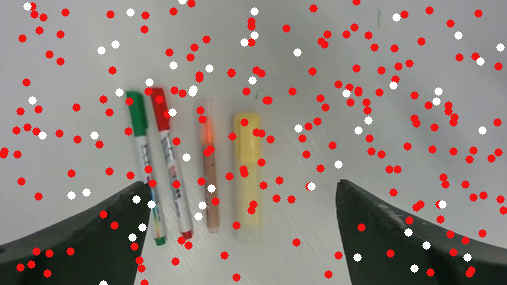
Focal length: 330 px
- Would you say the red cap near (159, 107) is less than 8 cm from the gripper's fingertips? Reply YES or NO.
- NO
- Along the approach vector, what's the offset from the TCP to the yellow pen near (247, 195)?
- 7.7 cm
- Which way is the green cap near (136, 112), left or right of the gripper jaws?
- left
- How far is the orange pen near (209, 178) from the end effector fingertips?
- 14.9 cm
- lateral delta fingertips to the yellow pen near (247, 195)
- right 0.3 cm
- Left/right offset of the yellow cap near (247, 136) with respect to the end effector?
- right 0.3 cm
